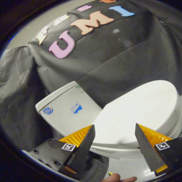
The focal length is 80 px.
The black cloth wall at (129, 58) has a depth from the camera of 568 millimetres.
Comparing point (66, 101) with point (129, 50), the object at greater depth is point (129, 50).
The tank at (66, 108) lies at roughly 420 millimetres from the camera.
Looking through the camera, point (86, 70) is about 701 millimetres away.
